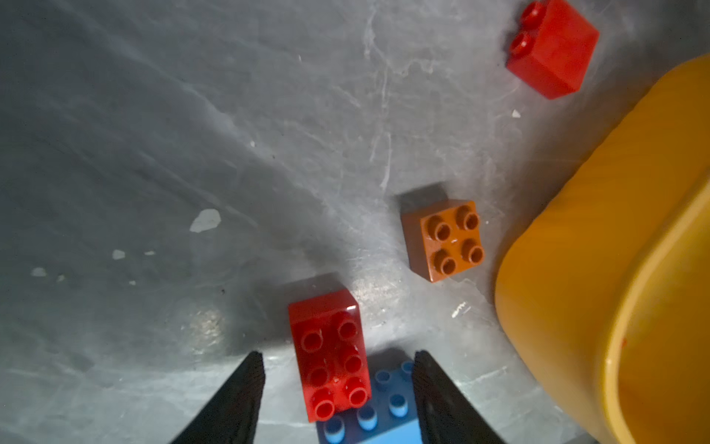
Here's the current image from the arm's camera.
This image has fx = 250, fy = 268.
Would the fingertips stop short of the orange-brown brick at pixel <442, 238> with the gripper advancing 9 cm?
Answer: No.
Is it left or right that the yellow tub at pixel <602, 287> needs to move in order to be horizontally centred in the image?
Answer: Left.
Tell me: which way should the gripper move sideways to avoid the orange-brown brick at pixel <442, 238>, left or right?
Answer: Left.
